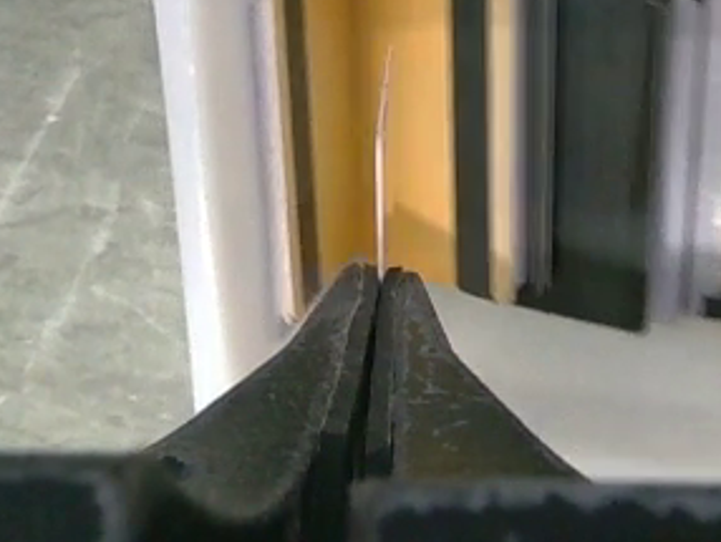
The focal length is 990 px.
Prompt: The point at (250, 349) is how far from the camera?
[1] 12.5 cm [2] 24.3 cm
Response: 2

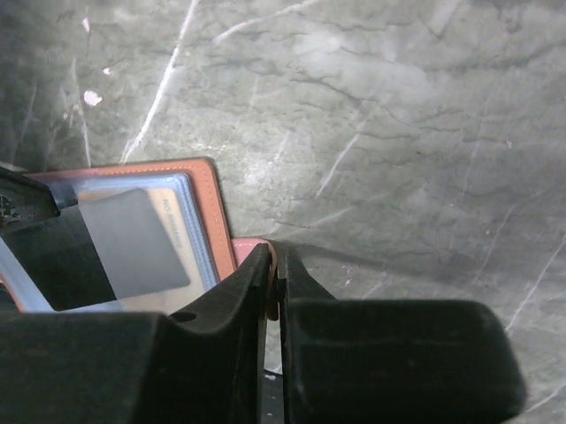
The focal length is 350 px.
Prompt: The point at (166, 137) is how far from the camera?
[1] 15.0 cm [2] 7.1 cm
Response: 1

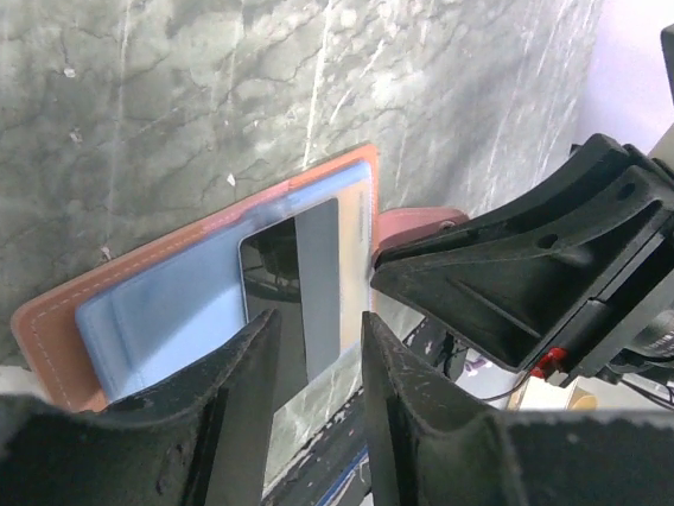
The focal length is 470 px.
Prompt: The point at (465, 350) is how far from the camera?
[1] 71.5 cm [2] 120.1 cm [3] 42.5 cm
Response: 3

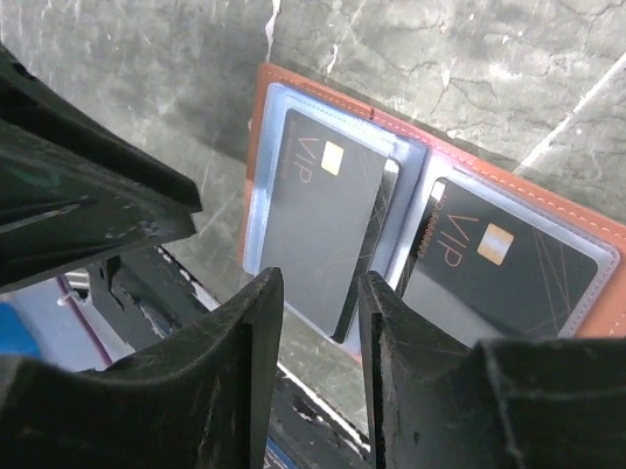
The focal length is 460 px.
Prompt: The point at (167, 96) is how far from the camera?
[1] 26.0 cm [2] 50.7 cm [3] 13.4 cm
Response: 1

